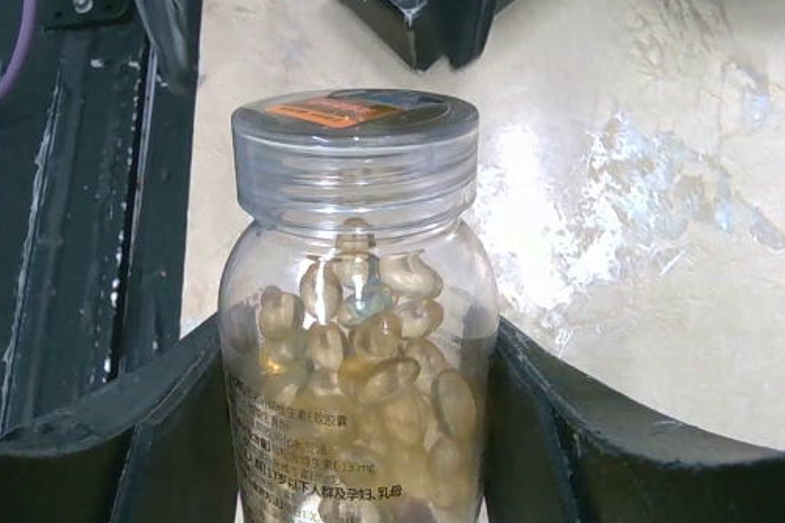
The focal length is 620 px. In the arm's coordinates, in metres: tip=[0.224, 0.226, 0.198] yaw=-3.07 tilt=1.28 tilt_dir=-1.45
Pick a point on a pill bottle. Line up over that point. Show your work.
Pill bottle: pixel (361, 292)
Where the gripper would land: (362, 317)
Gap right in the image ≈ 0.009 m
Gap up in the image ≈ -0.013 m (measured in the arm's xy plane; from this camera angle, the point appears above the landing spot)
Image right, in the arm's axes = (cos(yaw), sin(yaw)) = (cos(-3.07), sin(-3.07)) = (-0.997, -0.072)
Image up, in the arm's axes = (-sin(yaw), cos(yaw)) = (0.072, -0.997)
Move = gap right × image right + gap up × image up = 0.009 × (-0.997, -0.072) + (-0.013) × (0.072, -0.997) = (-0.010, 0.012) m
New position = tip + move = (0.224, 0.226) + (-0.010, 0.012) = (0.214, 0.238) m
Length of the move = √((-0.010)² + 0.012²) = 0.016 m
Lined up before the move (within 0.02 m)? 0.016 < 0.02, so yes
